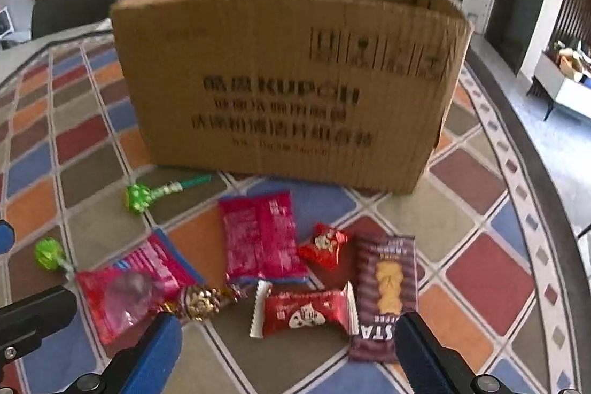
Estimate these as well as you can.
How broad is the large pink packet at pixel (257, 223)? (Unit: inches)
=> ~1.8 in
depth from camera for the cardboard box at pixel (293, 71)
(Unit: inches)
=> ~7.3 in
